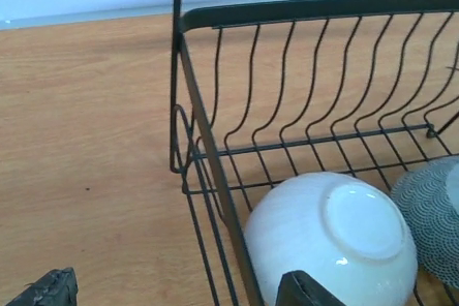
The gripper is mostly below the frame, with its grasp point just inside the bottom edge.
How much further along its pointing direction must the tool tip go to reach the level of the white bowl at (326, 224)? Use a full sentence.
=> In the gripper's forward direction, the gap from the tips to the white bowl at (326, 224) measures 0.135 m.
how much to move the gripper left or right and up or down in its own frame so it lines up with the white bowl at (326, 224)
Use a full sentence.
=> To line the gripper up with the white bowl at (326, 224) in its own frame, it should move 0.091 m right and 0.079 m down.
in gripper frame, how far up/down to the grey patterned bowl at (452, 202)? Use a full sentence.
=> For the arm to point straight at the grey patterned bowl at (452, 202), its up/down shift in the end effector's frame is 0.089 m down.
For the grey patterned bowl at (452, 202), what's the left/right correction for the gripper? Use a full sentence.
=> Laterally, the grey patterned bowl at (452, 202) lies away from the gripper tips by 0.198 m right.
